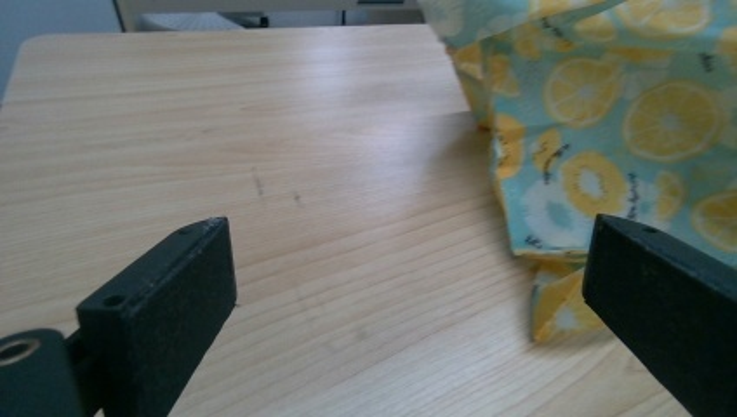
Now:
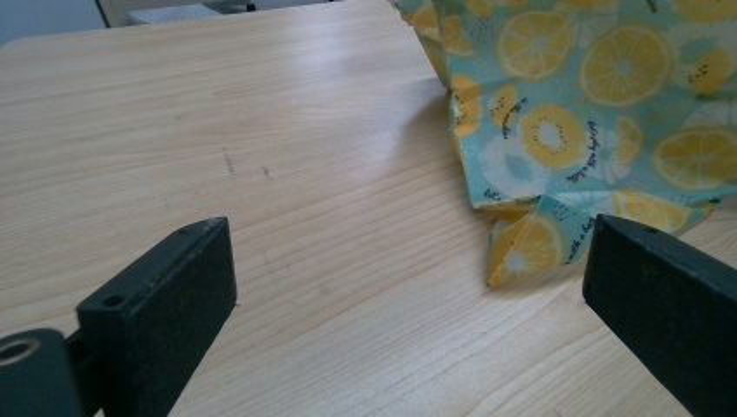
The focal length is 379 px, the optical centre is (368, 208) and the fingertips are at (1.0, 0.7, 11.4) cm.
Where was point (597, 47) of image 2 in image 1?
[643, 100]
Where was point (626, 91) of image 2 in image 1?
[670, 146]
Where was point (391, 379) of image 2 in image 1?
out of view
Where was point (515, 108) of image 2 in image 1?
[557, 153]
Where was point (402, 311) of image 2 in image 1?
[444, 364]
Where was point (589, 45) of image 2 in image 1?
[634, 98]
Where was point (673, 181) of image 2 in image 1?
[713, 240]
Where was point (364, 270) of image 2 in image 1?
[402, 314]
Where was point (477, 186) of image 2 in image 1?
[518, 232]
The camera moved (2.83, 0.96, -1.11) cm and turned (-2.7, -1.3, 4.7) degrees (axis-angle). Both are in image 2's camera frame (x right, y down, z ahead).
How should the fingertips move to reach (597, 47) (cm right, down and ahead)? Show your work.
In image 1: (643, 100)
Lens distortion: small
Without the rotation = (643, 100) rotated by (2.7, 1.3, -4.7) degrees = (650, 55)
Disparity in x = 650 - 597 = 53 px
Pixels from centre = 650 - 368 = 282 px
Depth = (focal length * move right - pixels from centre * move ahead) / disparity = (379 * 2.83 - 282 * (-1.11)) / 53 = (1072.57 - (-313.02)) / 53 = 1385.59 / 53 = 26.1 cm
Right of the camera ≈ 16.0 cm
Down from the camera ≈ -11.2 cm
From the fingertips = (right, down, depth) - fingertips = (16.0, -11.2, 26.1) - (1.0, 0.7, 11.4) = (15.0, -11.9, 14.7) cm
Between the fingers? no
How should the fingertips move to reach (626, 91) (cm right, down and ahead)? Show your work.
In image 1: (670, 146)
Lens distortion: small
Without the rotation = (670, 146) rotated by (2.7, 1.3, -4.7) degrees = (681, 100)
Disparity in x = 681 - 626 = 55 px
Pixels from centre = 681 - 368 = 313 px
Depth = (focal length * move right - pixels from centre * move ahead) / disparity = (379 * 2.83 - 313 * (-1.11)) / 55 = (1072.57 - (-347.43)) / 55 = 1420 / 55 = 25.8 cm
Right of the camera ≈ 17.8 cm
Down from the camera ≈ -8.1 cm
From the fingertips = (right, down, depth) - fingertips = (17.8, -8.1, 25.8) - (1.0, 0.7, 11.4) = (16.8, -8.8, 14.4) cm
Between the fingers? no
